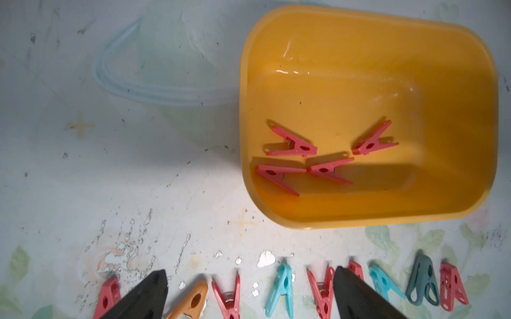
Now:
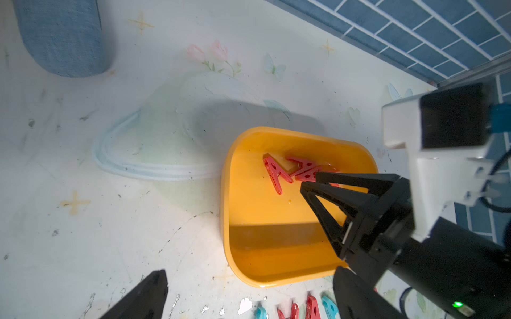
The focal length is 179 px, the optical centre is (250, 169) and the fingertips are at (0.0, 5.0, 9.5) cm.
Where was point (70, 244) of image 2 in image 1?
[80, 167]
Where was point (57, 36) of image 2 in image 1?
out of view
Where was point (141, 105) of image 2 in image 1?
[141, 12]
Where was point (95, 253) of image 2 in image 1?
[103, 180]
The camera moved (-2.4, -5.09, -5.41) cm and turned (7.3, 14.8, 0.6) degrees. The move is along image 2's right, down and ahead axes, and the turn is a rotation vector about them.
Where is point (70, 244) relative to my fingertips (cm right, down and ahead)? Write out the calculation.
Same point in image 1: (80, 167)
Lens distortion: small
Without the rotation = (80, 167) rotated by (-7.3, -14.8, -0.6) degrees = (-42, 196)
Shift in x = -42 - 70 = -112 px
Pixels from centre = -42 - 250 = -292 px
Depth = (focal length * move right - pixels from centre * move ahead) / shift = (179 * (-2.4) - (-292) * (-5.41)) / (-112) = (-429.6 - 1579.72) / (-112) = -2009.32 / (-112) = 17.9 cm
Right of the camera ~ -18.0 cm
Down from the camera ~ 6.9 cm
Offset = (right, down, depth) - fingertips = (-18.0, 6.9, 17.9) - (0.0, 5.0, 9.5) = (-18.0, 1.9, 8.4) cm
Is that point where the fingertips would close? no
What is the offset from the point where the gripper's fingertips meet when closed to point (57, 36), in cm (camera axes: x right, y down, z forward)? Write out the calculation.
Same point in image 1: out of view, so can't triangulate
Depth ~ 16.6 cm
Right of the camera ~ -17.8 cm
Down from the camera ~ -11.7 cm
Offset = (right, down, depth) - fingertips = (-17.8, -11.7, 16.6) - (0.0, 5.0, 9.5) = (-17.8, -16.7, 7.1) cm
Is that point where the fingertips would close? no
